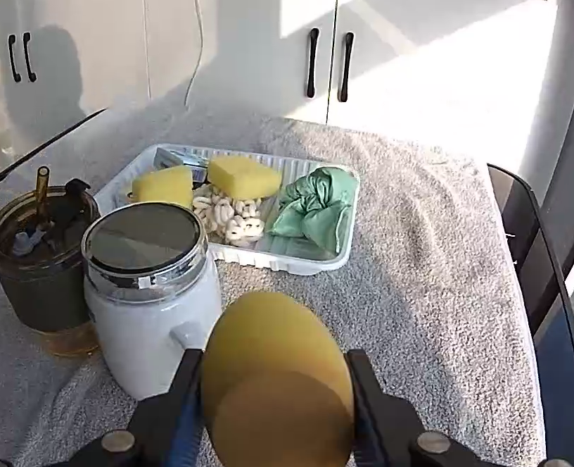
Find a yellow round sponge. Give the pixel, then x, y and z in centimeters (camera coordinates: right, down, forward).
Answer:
(278,389), at (-0.2, 3.3, 8.8)

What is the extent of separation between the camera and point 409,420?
8.4 centimetres

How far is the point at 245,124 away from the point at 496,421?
0.573 meters

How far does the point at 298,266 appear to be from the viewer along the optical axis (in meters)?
0.378

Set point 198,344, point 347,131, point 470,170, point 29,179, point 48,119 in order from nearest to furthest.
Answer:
point 198,344 < point 29,179 < point 470,170 < point 347,131 < point 48,119

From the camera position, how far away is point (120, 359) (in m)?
0.246

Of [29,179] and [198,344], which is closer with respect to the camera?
[198,344]

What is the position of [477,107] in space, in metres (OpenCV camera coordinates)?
(0.341, -0.227, 0.696)

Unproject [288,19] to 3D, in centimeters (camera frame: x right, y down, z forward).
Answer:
(0.4, -38.2, 70.3)

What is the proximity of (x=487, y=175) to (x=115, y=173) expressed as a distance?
21.30 inches

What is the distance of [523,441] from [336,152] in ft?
1.526

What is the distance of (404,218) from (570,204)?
43.0cm

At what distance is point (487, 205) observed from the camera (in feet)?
1.730

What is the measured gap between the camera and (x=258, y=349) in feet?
0.313

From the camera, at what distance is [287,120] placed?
2.344 ft

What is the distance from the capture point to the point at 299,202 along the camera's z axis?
430 mm

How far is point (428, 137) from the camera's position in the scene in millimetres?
756

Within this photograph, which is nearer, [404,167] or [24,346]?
[24,346]
